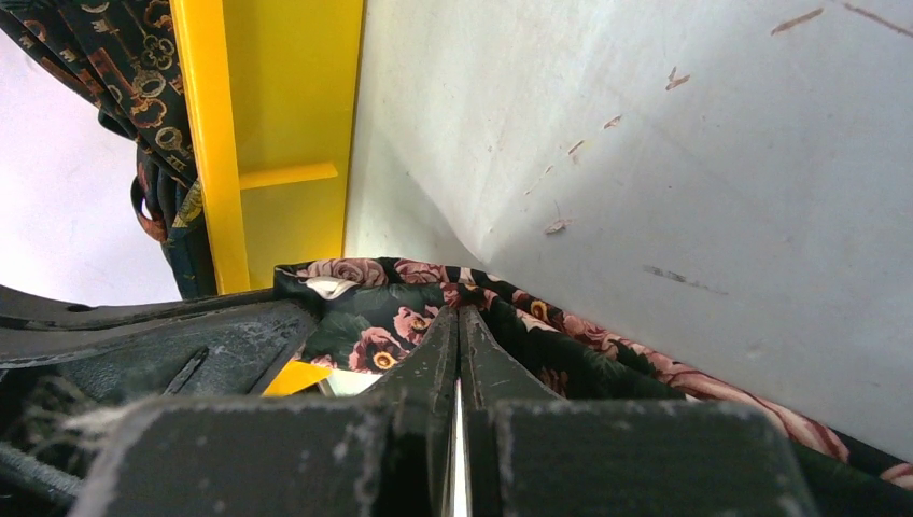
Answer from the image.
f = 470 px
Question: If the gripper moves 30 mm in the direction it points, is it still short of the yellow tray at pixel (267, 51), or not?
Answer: Yes.

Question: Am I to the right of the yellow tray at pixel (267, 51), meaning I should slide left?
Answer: Yes.

